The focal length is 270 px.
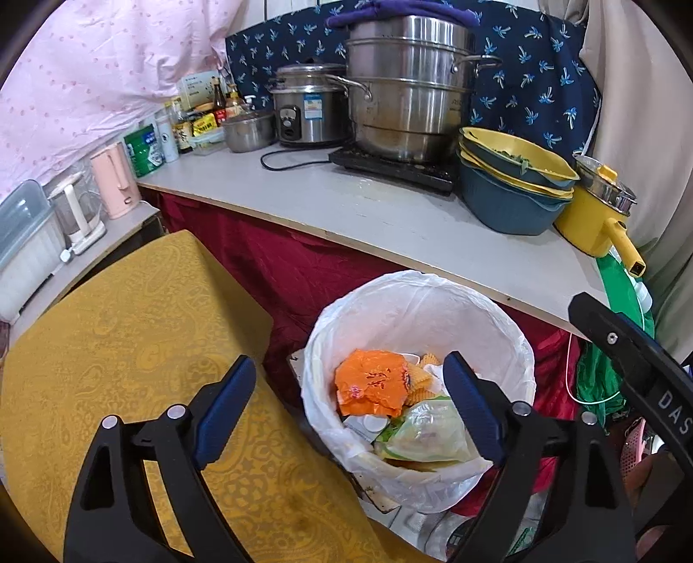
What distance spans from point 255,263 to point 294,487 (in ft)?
2.198

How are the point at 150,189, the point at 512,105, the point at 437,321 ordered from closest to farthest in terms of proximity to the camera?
the point at 437,321 < the point at 512,105 < the point at 150,189

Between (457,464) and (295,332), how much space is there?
0.774m

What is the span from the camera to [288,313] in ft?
2.834

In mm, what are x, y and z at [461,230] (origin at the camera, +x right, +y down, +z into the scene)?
(187, -83, 406)

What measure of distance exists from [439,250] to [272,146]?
668 mm

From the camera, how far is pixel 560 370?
44.0 cm

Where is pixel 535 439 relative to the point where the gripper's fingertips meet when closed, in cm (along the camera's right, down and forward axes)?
(5.5, 1.1, -7.8)

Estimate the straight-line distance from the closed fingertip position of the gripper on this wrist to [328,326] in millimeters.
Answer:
155

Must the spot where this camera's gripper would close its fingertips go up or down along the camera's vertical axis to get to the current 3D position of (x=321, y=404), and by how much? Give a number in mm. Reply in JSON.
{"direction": "down", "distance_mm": 78}

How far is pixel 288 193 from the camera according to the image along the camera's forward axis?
0.495 metres

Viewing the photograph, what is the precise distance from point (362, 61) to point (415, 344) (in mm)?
523

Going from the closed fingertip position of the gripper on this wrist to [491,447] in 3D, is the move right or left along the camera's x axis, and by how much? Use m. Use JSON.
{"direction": "right", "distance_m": 0.045}

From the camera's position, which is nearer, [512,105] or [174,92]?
[512,105]

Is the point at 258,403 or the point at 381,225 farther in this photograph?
the point at 381,225

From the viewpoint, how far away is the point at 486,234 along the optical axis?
0.402m

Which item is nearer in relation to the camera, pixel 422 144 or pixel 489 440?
pixel 489 440

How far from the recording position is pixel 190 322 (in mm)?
312

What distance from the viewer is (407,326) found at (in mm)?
386

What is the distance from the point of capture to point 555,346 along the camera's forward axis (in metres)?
0.453

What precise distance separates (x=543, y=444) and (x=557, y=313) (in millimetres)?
320

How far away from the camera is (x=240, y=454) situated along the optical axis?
19.8 centimetres

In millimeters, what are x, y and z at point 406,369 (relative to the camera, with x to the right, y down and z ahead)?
(74, 112, 318)

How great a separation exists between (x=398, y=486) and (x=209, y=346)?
272 millimetres

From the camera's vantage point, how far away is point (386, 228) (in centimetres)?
40.4

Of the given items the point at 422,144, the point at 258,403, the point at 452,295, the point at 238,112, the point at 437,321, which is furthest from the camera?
the point at 238,112

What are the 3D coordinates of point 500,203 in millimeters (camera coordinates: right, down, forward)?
(244, -124, 364)
